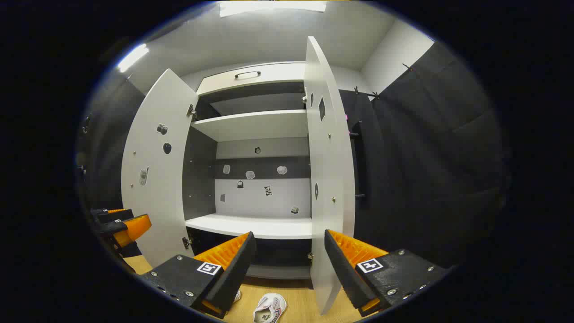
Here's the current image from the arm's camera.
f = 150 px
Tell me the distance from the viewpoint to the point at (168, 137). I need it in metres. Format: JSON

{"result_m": 0.347}

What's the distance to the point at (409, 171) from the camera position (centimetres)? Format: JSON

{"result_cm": 62.9}

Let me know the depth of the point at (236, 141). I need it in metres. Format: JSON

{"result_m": 0.758}

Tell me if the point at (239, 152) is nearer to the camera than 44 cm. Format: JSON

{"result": false}

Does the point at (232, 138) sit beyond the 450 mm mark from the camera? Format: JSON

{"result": true}

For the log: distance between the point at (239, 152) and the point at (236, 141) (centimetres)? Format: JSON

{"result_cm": 8.0}

